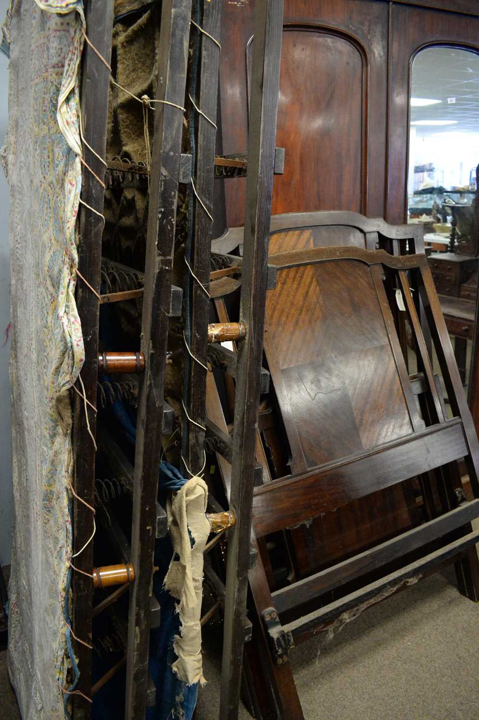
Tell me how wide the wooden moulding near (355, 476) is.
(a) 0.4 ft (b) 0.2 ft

(a)

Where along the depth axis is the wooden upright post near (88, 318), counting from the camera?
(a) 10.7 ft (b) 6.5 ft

(b)

